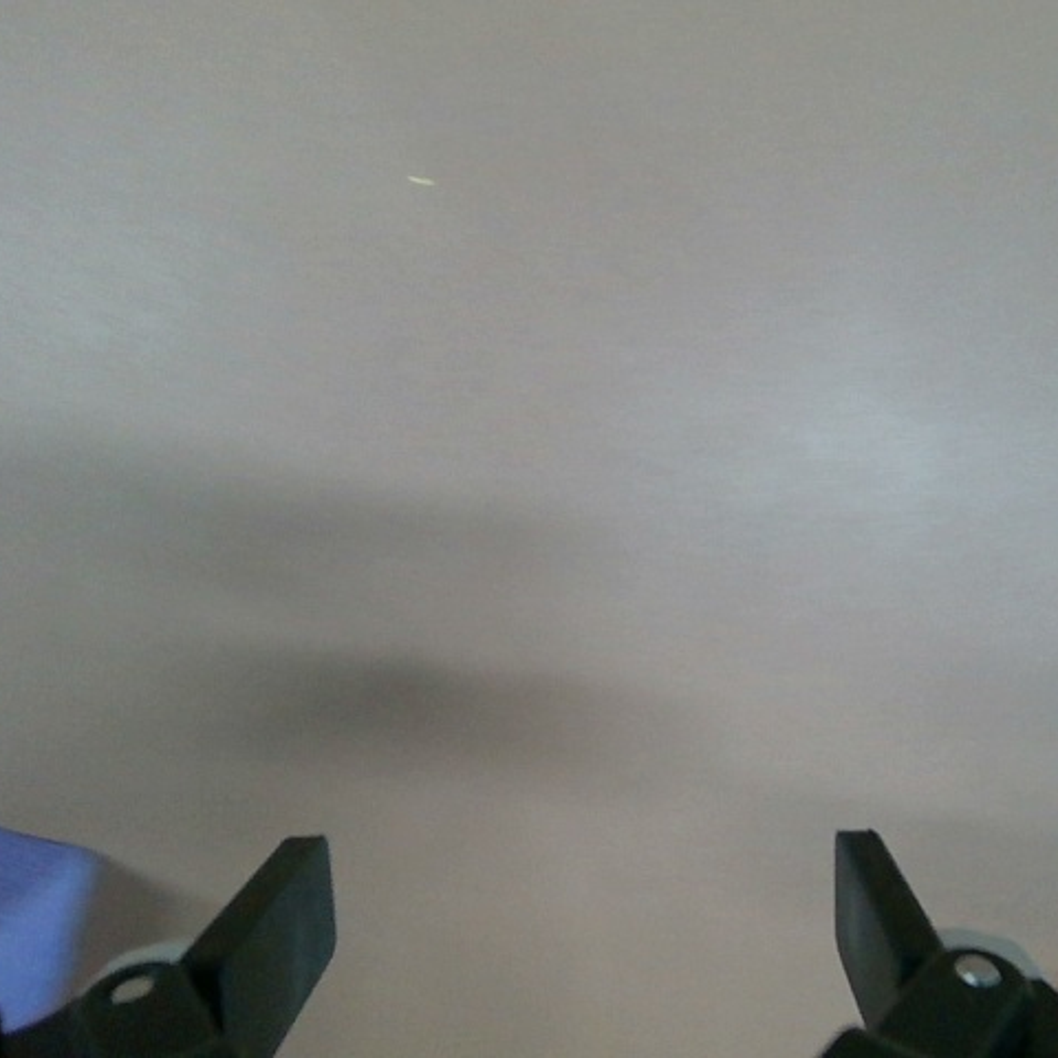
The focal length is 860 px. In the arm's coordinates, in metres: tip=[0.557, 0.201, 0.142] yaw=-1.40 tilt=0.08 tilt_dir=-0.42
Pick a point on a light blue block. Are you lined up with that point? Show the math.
Light blue block: pixel (12, 891)
Spot straight below the gripper: (591, 674)
Error right in the image: about -0.189 m
Error up in the image: about -0.062 m
Image right, in the arm's axes = (cos(yaw), sin(yaw)) = (cos(-1.40), sin(-1.40)) = (0.170, -0.985)
Image up, in the arm's axes = (-sin(yaw), cos(yaw)) = (0.985, 0.170)
Move = error right * image right + error up * image up = -0.189 * (0.170, -0.985) + (-0.062) * (0.985, 0.170) = (-0.093, 0.176) m
Goal = tip + move = (0.557, 0.201) + (-0.093, 0.176) = (0.464, 0.377) m
Length of the move = sqrt((-0.093)^2 + 0.176^2) = 0.199 m
Lined up (within 0.02 m)? 0.199 >= 0.02, so no
